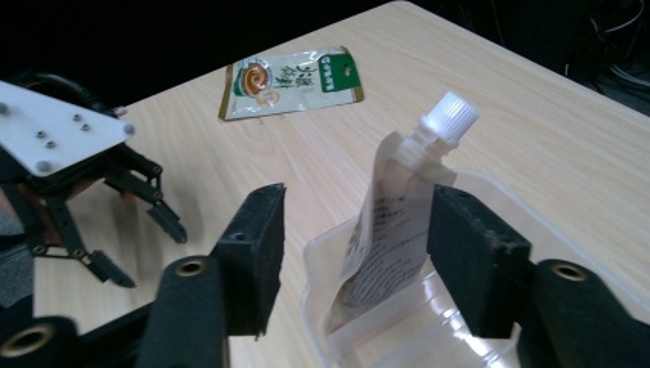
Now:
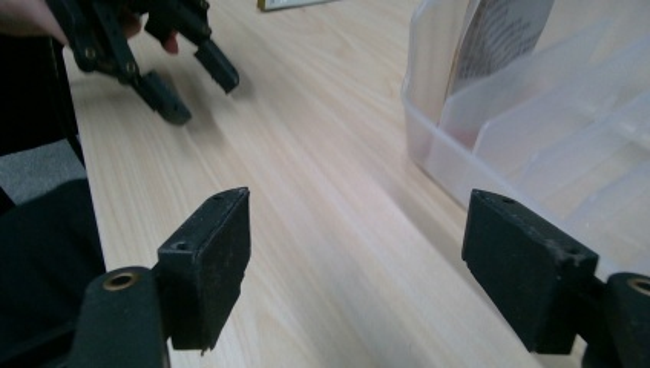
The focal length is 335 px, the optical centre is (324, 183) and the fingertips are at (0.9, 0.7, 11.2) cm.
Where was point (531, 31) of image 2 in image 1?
[413, 264]
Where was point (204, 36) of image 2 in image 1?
[156, 199]
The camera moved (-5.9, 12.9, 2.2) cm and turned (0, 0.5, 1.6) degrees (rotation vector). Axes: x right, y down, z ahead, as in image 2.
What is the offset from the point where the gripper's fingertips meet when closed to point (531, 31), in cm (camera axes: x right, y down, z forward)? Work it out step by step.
Match in image 1: (413, 264)
Lens distortion: small
With the camera's turn undone = (413, 264) rotated by (0, -0.5, -1.6) degrees = (412, 261)
Shift in y = 261 - 31 = 230 px
Pixels from centre = 261 - 183 = 78 px
Depth = (focal length * move down - pixels from centre * move ahead) / shift = (335 * 12.9 - 78 * 2.2) / 230 = (4321.5 - 171.6) / 230 = 4149.9 / 230 = 18.0 cm
Right of the camera ≈ 11.2 cm
Down from the camera ≈ -8.3 cm
Offset = (right, down, depth) - fingertips = (11.2, -8.3, 18.0) - (0.9, 0.7, 11.2) = (10.3, -9.0, 6.8) cm
Between the fingers? no
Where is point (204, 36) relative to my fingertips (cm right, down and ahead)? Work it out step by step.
Match in image 1: (156, 199)
Lens distortion: small
With the camera's turn undone = (156, 199) rotated by (0, -0.5, -1.6) degrees = (153, 204)
Shift in y = 204 - 36 = 168 px
Pixels from centre = 204 - 183 = 21 px
Depth = (focal length * move down - pixels from centre * move ahead) / shift = (335 * 12.9 - 21 * 2.2) / 168 = (4321.5 - 46.2) / 168 = 4275.3 / 168 = 25.4 cm
Right of the camera ≈ -9.2 cm
Down from the camera ≈ -11.3 cm
Offset = (right, down, depth) - fingertips = (-9.2, -11.3, 25.4) - (0.9, 0.7, 11.2) = (-10.1, -12.0, 14.2) cm
Between the fingers? no
